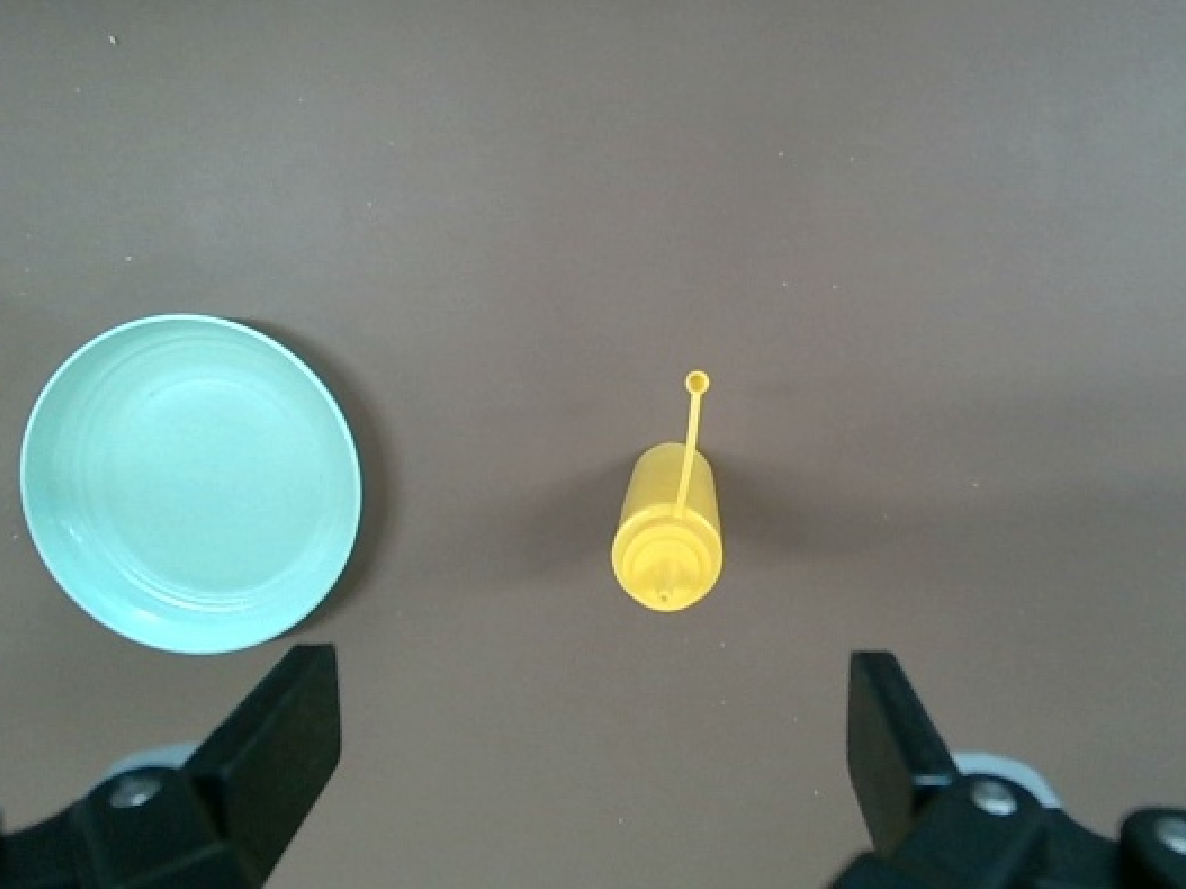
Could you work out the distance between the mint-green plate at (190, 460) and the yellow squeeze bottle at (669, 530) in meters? 0.320 meters.
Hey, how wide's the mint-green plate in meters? 0.195 meters.
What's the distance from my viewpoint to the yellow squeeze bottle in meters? 0.365 meters.
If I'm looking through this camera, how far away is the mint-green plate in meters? 0.514 meters.
